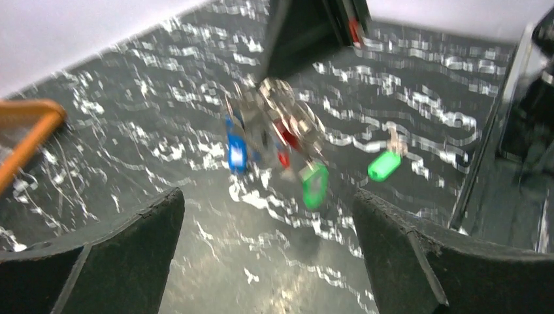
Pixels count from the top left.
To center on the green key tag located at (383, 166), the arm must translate right.
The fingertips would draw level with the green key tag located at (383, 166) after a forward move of 4.9 inches.
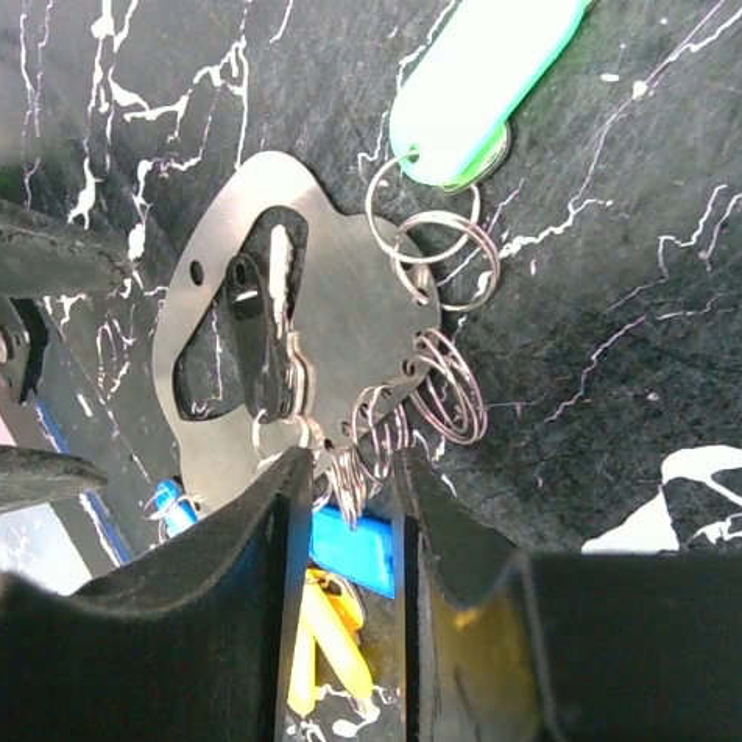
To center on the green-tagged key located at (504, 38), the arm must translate right.
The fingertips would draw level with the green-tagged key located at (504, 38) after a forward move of 1.5 inches.
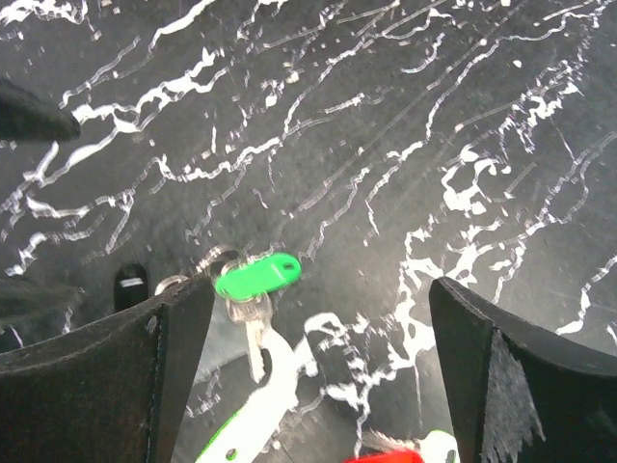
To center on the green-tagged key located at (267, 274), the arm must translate left.
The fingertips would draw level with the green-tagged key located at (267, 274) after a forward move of 1.8 inches.
